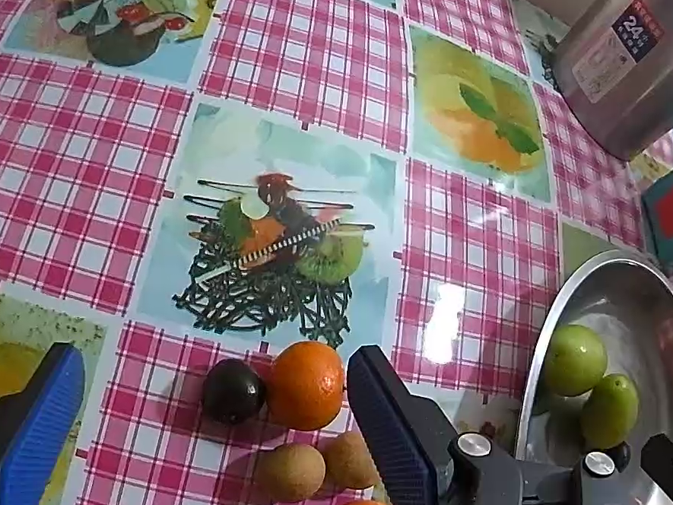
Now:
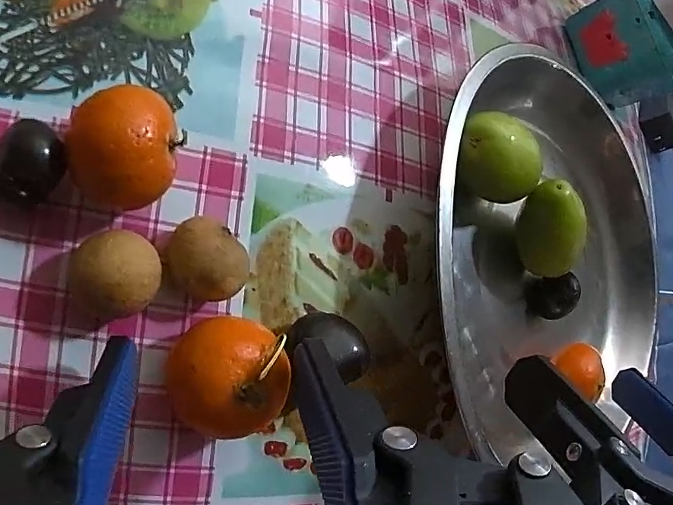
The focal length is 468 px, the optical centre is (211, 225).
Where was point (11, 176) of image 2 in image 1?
[227, 410]
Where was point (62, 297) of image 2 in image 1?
[248, 483]
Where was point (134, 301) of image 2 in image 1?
[308, 494]
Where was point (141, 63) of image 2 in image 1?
[312, 306]
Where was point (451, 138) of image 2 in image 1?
[536, 361]
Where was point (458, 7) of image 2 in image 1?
[553, 214]
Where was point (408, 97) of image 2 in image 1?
[507, 313]
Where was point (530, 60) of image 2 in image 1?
[611, 264]
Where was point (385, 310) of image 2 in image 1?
hidden
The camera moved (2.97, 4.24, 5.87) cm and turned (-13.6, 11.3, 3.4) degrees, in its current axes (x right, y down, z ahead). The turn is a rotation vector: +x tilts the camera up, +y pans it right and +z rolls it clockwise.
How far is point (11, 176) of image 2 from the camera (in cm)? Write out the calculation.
Same point in image 1: (227, 410)
Lens distortion: too large to triangulate
Estimated depth ≈ 12.3 cm
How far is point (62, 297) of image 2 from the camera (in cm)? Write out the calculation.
Same point in image 1: (248, 483)
Lens distortion: too large to triangulate
Estimated depth ≈ 13.9 cm
